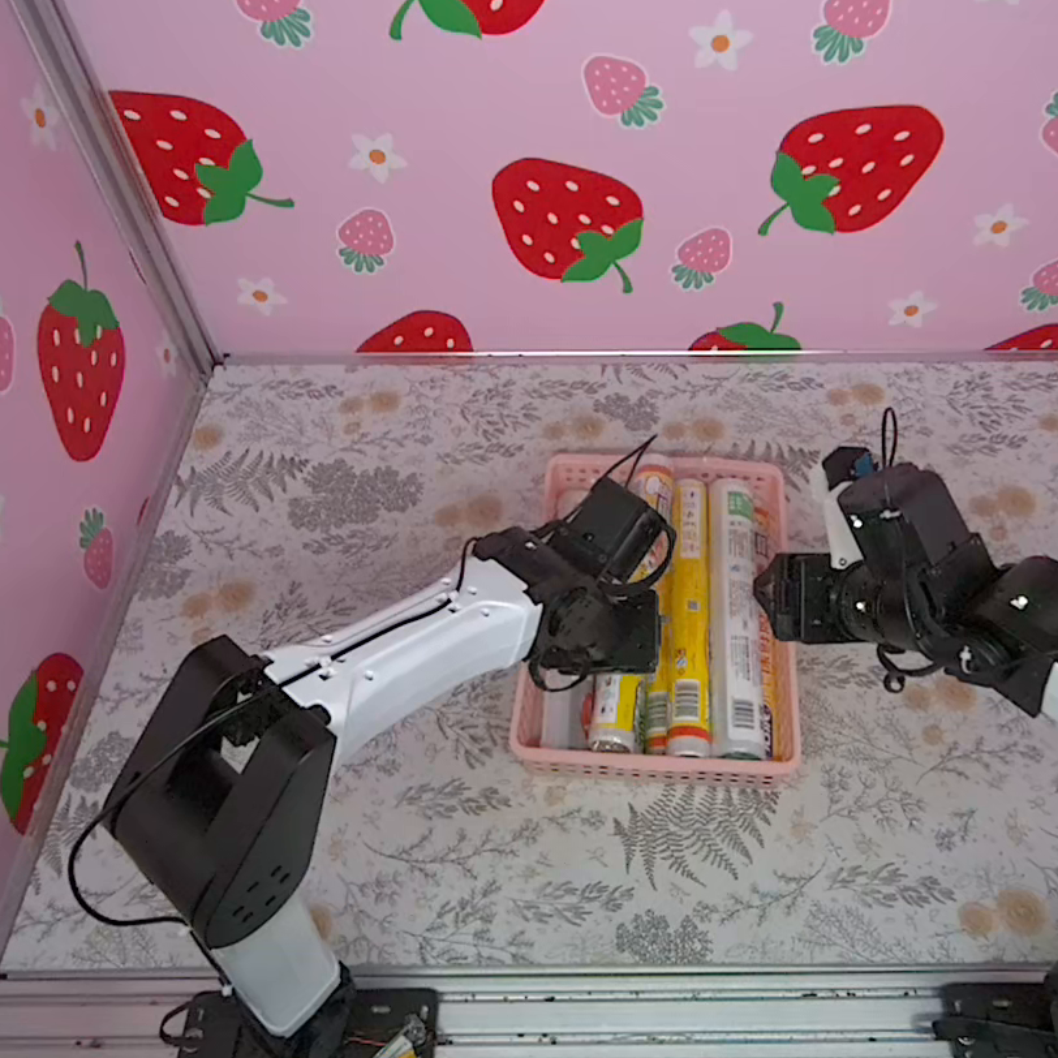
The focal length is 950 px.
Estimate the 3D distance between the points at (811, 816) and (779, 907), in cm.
8.7
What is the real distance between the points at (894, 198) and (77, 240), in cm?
89.5
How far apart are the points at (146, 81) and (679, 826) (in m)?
0.915
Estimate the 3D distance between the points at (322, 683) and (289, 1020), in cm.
29.1
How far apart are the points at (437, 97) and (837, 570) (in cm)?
64.0
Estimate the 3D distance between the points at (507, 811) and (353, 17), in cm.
77.8
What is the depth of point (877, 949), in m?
0.799
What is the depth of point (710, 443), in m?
1.155
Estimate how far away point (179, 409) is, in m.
1.227
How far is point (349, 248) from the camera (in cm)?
115.4
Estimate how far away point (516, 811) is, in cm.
87.4
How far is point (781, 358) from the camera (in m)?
1.248
